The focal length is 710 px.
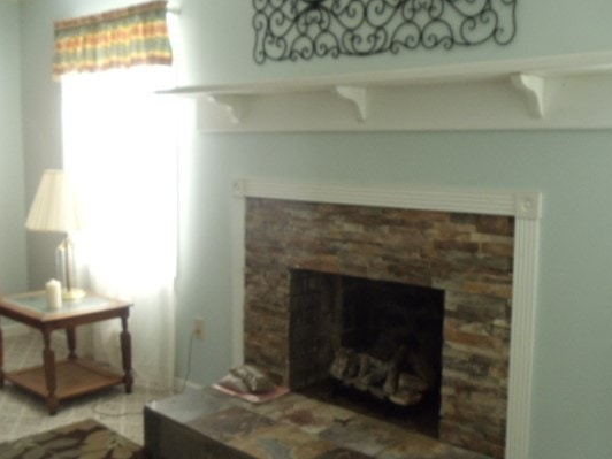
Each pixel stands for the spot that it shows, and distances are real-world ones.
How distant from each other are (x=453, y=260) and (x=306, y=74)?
39.9 inches

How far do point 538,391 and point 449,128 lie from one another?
0.95 m

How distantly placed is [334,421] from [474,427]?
542mm

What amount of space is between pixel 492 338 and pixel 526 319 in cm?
15

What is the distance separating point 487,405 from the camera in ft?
8.06

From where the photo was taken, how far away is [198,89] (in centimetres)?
299

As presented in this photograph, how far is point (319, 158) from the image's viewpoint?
2.93 metres

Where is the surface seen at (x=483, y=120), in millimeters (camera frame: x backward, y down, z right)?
(-2376, -369, 600)

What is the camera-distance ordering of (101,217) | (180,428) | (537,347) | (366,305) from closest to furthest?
(537,347) → (180,428) → (366,305) → (101,217)

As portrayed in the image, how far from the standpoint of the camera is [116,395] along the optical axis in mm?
3735

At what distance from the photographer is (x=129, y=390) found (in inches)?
148

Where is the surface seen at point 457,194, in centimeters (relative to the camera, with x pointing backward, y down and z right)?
(-246, -12, 53)

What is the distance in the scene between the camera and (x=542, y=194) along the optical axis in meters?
2.27

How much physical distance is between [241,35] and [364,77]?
992 mm

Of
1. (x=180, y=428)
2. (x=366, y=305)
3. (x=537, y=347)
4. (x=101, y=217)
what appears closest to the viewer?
(x=537, y=347)

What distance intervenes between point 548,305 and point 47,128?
339 cm

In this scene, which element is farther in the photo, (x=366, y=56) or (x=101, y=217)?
(x=101, y=217)

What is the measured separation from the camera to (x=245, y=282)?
331cm

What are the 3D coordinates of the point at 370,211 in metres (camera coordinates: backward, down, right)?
(-2.75, -0.07, 0.25)

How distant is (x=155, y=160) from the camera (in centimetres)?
358

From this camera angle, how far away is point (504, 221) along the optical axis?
236cm

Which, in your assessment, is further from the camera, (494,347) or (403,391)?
(403,391)

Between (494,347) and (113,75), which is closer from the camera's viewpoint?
(494,347)
